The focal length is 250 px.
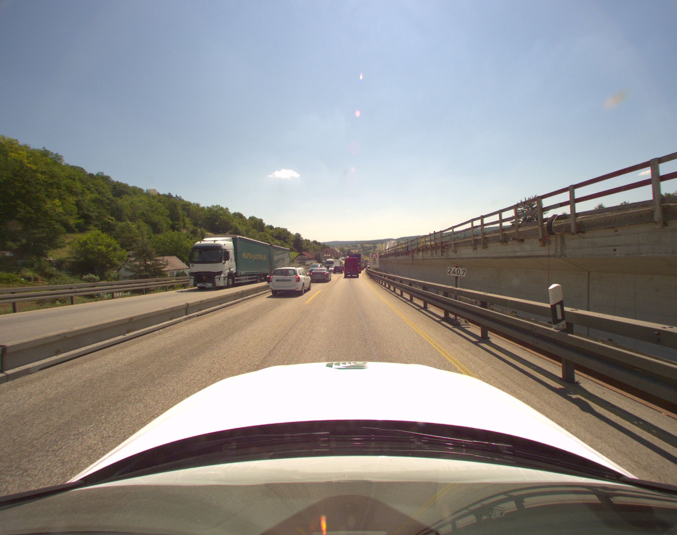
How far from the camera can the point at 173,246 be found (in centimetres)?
6797

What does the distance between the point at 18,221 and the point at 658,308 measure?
76.1m

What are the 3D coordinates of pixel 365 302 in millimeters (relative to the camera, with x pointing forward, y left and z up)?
(10697, -945, -1519)

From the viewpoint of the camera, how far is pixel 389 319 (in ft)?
24.4

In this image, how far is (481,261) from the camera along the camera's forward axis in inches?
589

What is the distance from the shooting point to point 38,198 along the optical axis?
47.0 metres

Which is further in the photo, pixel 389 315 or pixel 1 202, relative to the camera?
pixel 1 202

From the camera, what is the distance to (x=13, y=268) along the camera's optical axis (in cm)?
4342

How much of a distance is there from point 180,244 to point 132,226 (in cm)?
1614

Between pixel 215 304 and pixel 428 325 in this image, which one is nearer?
pixel 428 325

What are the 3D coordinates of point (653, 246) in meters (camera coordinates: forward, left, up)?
(6.35, -7.78, 0.49)

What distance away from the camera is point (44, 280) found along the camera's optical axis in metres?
44.9

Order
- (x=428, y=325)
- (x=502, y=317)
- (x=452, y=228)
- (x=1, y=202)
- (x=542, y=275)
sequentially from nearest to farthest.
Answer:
(x=502, y=317) → (x=428, y=325) → (x=542, y=275) → (x=452, y=228) → (x=1, y=202)

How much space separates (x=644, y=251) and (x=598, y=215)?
1.70 metres

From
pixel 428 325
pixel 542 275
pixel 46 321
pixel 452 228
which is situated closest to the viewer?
pixel 428 325

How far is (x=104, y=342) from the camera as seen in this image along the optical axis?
490 cm

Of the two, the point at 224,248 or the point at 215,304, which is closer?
the point at 215,304

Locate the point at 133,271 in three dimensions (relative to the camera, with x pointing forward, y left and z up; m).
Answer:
(42.41, 35.09, -0.86)

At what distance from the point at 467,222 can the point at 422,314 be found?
9729 mm

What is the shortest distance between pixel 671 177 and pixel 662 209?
0.74 metres

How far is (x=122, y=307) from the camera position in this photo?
1035cm

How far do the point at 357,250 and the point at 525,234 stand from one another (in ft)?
140

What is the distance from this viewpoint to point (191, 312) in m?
7.80
